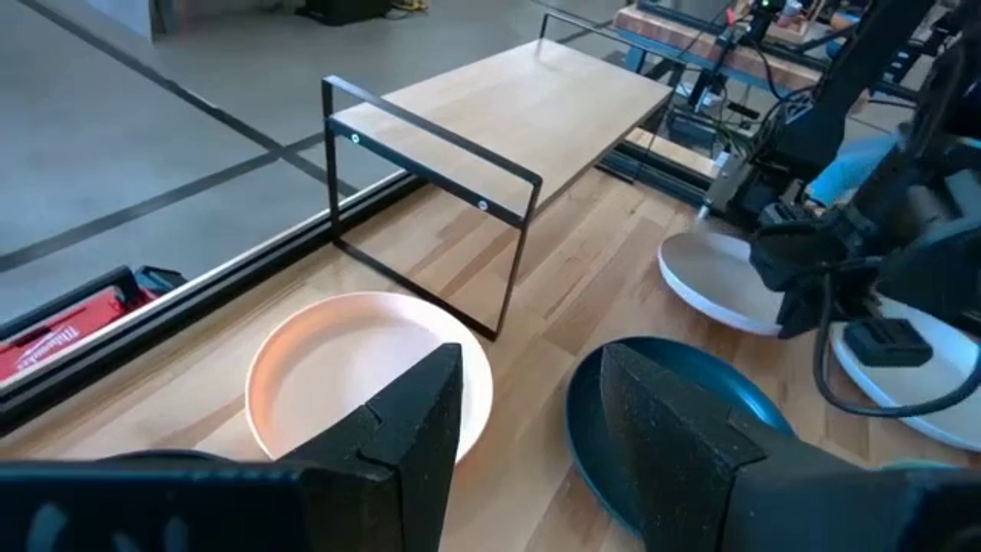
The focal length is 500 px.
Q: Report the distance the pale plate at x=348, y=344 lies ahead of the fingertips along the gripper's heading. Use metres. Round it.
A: about 0.29 m
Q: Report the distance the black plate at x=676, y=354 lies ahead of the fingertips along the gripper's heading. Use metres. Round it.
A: about 0.32 m
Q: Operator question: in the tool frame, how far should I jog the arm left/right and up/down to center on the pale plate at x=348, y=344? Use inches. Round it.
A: left 5 in, down 6 in
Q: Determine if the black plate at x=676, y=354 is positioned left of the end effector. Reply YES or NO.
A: NO
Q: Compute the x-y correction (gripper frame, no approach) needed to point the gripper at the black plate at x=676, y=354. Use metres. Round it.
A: right 0.16 m, down 0.17 m
